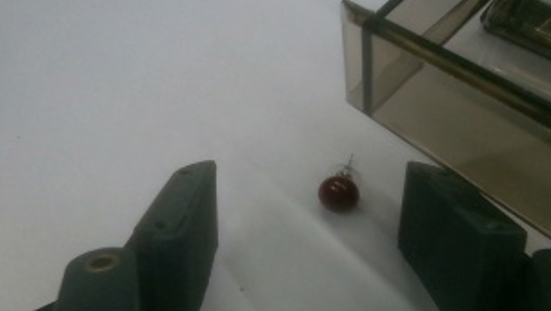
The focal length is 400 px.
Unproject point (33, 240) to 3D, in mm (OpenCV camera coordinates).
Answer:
(-77, 27, 124)

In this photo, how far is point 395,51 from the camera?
0.068 meters

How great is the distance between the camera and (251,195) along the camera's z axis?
0.403 feet

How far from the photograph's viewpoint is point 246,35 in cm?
16.5

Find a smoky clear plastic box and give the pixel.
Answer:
(471, 82)

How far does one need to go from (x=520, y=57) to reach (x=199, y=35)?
0.405 feet

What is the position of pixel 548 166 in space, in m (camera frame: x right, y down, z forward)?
(0.044, 0.002, 0.063)

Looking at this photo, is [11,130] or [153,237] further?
[11,130]

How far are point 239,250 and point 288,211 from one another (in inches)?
0.72

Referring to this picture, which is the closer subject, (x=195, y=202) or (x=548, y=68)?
(x=195, y=202)

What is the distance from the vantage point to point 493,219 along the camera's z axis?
0.216 ft

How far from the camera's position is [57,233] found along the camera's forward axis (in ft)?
0.406

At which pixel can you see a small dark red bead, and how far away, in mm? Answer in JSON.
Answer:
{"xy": [339, 191], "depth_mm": 109}

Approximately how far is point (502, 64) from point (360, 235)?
83 millimetres

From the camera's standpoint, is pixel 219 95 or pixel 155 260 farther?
pixel 219 95

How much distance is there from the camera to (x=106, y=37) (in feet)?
0.578

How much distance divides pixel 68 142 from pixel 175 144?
4.2cm

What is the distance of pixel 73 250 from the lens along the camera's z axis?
12.0cm

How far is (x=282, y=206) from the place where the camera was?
0.120 metres
